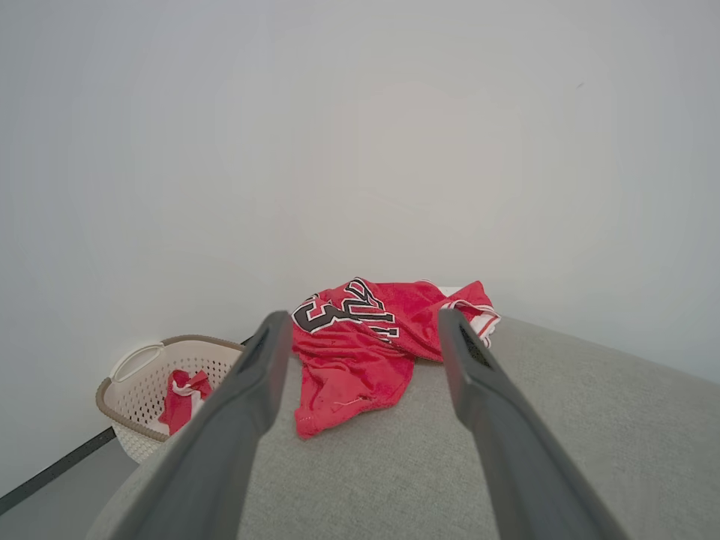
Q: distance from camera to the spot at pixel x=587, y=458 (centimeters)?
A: 28.3cm or so.
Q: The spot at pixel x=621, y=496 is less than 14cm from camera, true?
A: nope
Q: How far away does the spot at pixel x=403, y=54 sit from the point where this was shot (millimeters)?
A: Its depth is about 619mm.
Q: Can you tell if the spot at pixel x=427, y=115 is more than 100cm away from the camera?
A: nope
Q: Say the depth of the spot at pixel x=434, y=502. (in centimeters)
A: About 25.5cm from the camera.
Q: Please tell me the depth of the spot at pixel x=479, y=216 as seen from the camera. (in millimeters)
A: Close to 658mm.
